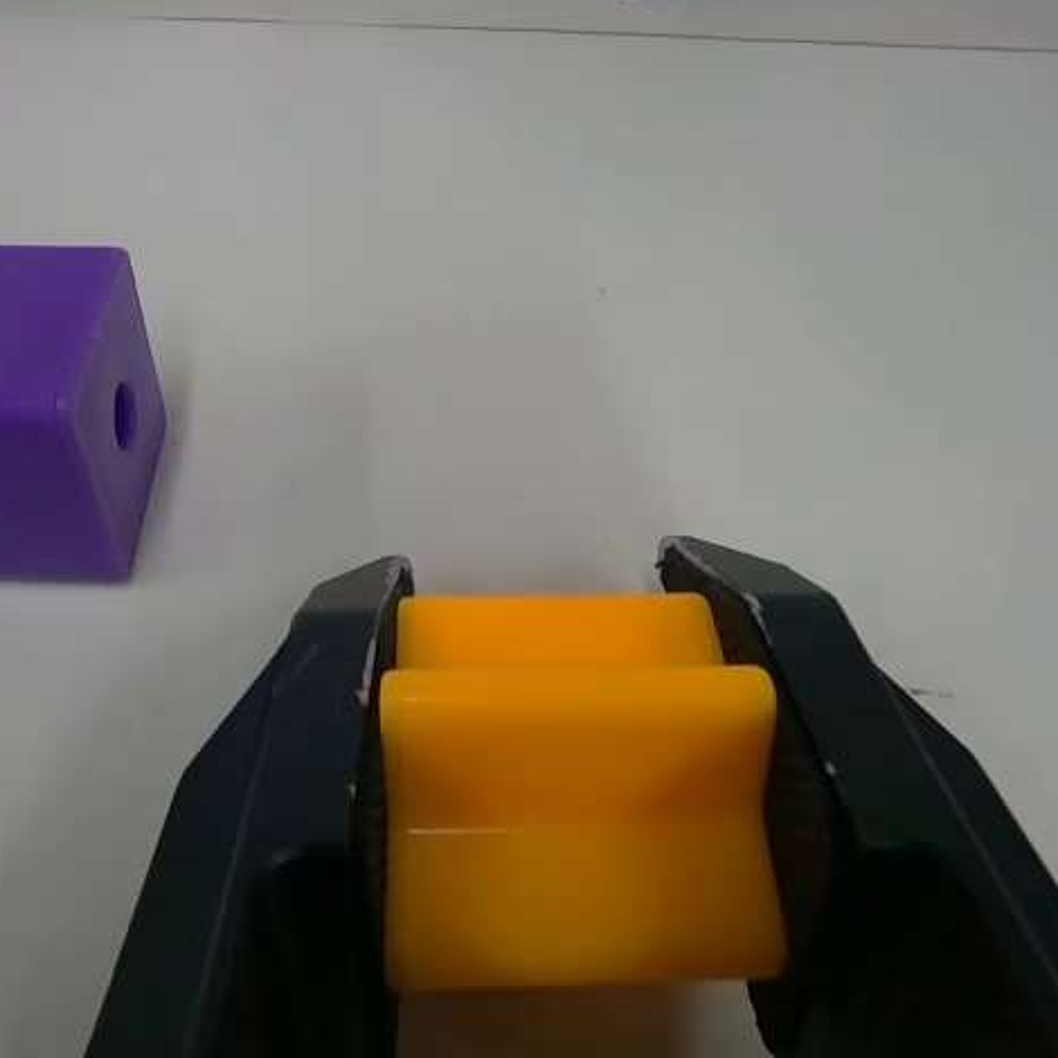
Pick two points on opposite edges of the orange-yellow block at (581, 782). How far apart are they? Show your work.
Physical size ≈ 3.3 cm
Edge pixels: (577, 596), (587, 986)
Apparent size = √((587 − 577)² + (986 − 596)²) = 390 px
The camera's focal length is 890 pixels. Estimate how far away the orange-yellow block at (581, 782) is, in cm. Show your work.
Distance = focal length × physical size ÷ apparent size = 890 × 3.3 ÷ 390 = 7.5 cm
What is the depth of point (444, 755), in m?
0.067
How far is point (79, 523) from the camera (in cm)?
10.6
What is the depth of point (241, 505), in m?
0.127
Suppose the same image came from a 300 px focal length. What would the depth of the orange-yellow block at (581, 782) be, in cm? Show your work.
Distance = focal length × physical size ÷ apparent size = 300 × 3.3 ÷ 390 = 2.5 cm
